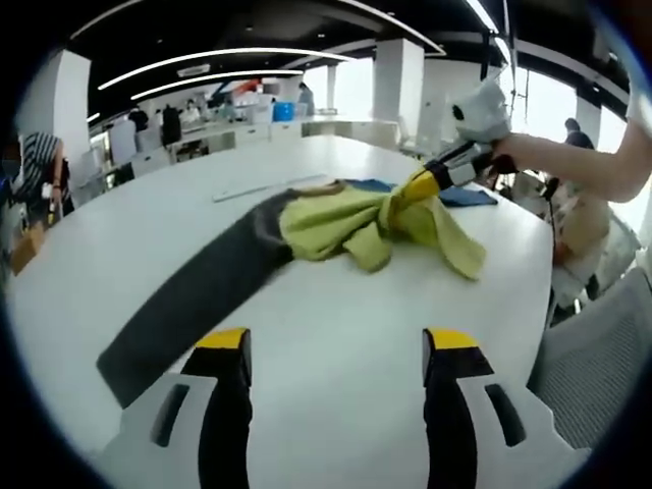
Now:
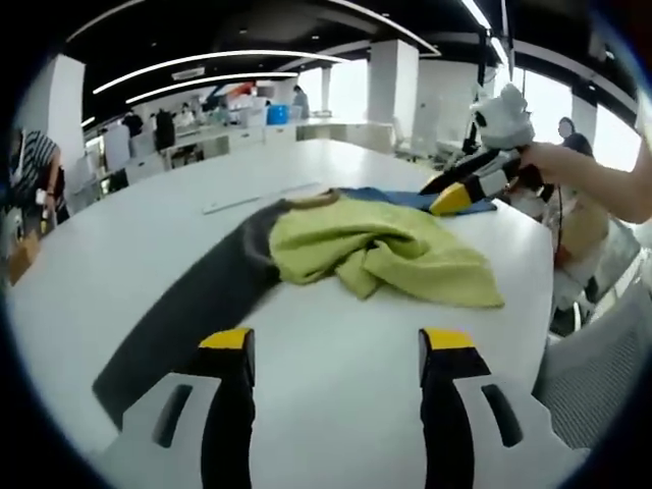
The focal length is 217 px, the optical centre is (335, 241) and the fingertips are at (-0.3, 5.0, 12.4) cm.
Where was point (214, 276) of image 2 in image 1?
[226, 256]
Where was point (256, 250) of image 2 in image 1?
[267, 232]
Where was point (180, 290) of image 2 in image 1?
[192, 269]
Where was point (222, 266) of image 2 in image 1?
[234, 247]
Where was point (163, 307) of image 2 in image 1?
[174, 284]
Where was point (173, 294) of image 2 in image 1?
[185, 273]
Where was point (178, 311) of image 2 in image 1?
[190, 288]
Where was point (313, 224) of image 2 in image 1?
[320, 209]
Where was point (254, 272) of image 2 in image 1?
[265, 252]
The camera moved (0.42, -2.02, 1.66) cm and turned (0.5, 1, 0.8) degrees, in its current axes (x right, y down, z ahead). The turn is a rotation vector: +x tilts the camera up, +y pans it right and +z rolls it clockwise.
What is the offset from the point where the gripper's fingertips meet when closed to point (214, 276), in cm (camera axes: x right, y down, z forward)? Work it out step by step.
Same point in image 1: (226, 256)
Lens distortion: too large to triangulate
Depth ≈ 23.9 cm
Right of the camera ≈ -15.2 cm
Down from the camera ≈ 4.4 cm
From the fingertips = (right, down, depth) - fingertips = (-15.2, 4.4, 23.9) - (-0.3, 5.0, 12.4) = (-14.9, -0.6, 11.5) cm
Is that point where the fingertips would close? no
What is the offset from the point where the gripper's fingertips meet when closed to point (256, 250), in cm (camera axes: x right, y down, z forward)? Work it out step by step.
Same point in image 1: (267, 232)
Lens distortion: small
Corrected for the turn = (267, 232) rotated by (-0.5, -1, -0.8) degrees = (263, 235)
Shift in y = 235 - 250 = -15 px
Pixels from centre = 235 - 241 = -6 px
Depth = (focal length × move down - pixels from centre × move ahead) / shift = (217 × (-2.02) - (-6) × 1.66) / (-15) = (-438.34 - (-9.96)) / (-15) = -428.38 / (-15) = 28.6 cm
Right of the camera ≈ -10.9 cm
Down from the camera ≈ 1.2 cm
From the fingertips = (right, down, depth) - fingertips = (-10.9, 1.2, 28.6) - (-0.3, 5.0, 12.4) = (-10.6, -3.8, 16.2) cm
Is that point where the fingertips would close? no
